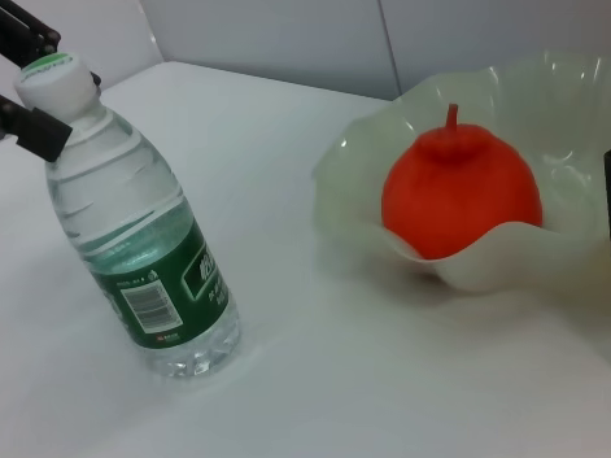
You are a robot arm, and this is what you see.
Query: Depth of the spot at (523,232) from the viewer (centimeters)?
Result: around 34.5 centimeters
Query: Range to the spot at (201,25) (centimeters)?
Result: around 87.1 centimeters
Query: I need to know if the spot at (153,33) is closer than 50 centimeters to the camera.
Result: no
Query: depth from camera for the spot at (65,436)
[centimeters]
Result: around 41.7 centimeters
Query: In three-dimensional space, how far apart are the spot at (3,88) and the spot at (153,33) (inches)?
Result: around 7.5 inches
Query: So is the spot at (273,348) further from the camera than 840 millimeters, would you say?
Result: no
